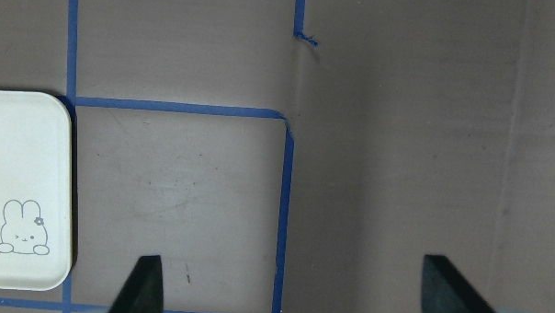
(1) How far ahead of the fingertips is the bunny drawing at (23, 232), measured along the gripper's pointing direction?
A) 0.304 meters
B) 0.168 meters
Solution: A
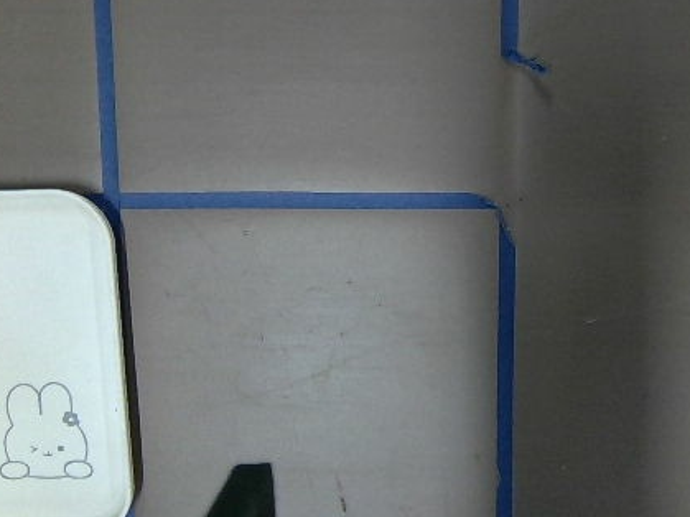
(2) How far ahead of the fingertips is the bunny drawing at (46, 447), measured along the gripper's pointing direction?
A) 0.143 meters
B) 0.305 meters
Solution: B
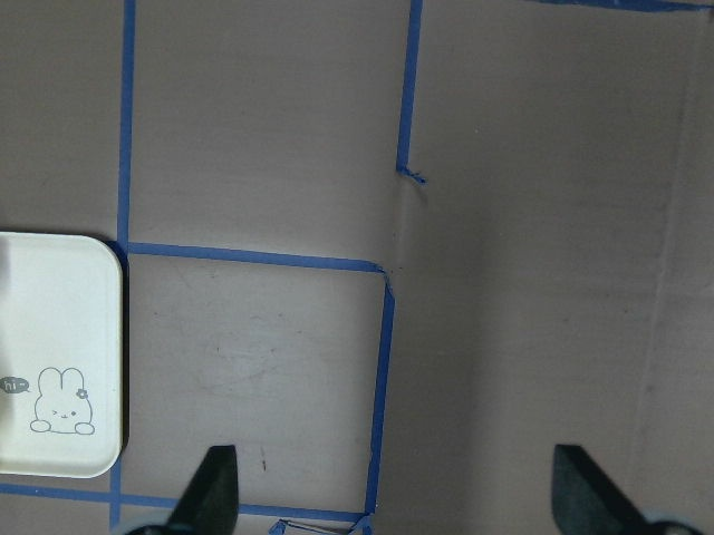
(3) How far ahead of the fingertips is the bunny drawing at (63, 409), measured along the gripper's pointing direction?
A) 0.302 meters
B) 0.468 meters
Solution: A
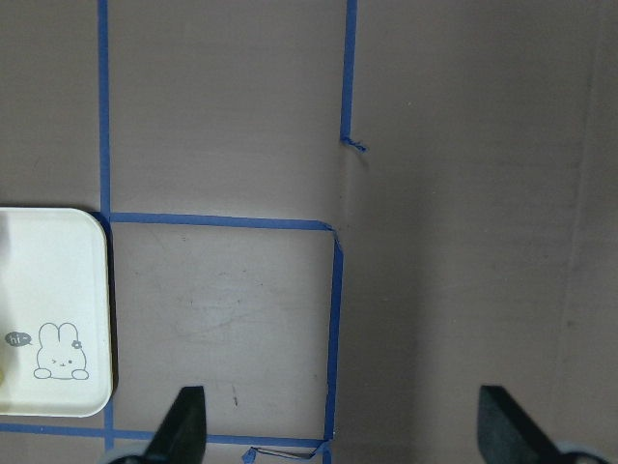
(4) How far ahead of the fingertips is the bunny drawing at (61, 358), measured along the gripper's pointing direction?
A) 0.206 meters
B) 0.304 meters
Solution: B
